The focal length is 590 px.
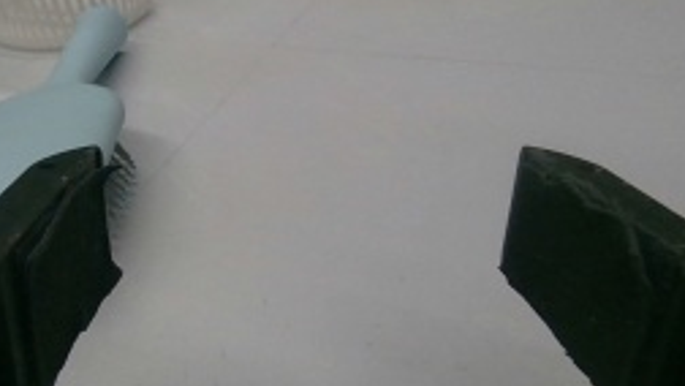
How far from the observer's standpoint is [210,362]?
177 millimetres

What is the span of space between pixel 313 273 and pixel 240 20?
0.22 m

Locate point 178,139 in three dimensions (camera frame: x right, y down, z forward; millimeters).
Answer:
(-77, -25, 269)

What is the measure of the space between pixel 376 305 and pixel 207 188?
89 millimetres

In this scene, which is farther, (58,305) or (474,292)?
(474,292)

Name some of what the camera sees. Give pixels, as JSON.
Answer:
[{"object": "brush", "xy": [20, 153]}]

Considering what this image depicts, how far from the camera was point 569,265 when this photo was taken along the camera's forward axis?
9.0 cm

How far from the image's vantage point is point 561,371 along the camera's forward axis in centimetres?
17.6

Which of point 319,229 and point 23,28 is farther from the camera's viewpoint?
point 23,28

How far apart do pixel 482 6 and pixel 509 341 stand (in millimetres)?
237

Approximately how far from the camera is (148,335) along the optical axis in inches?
7.27

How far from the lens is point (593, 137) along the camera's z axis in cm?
25.8

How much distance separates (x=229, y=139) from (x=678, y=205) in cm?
17.6

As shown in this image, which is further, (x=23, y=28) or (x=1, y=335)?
(x=23, y=28)

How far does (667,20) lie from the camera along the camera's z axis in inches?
13.05

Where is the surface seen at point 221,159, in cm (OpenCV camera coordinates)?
(-5.4, -1.5, 25.6)

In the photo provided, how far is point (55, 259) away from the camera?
0.07 meters

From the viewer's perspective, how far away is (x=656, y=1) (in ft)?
1.15
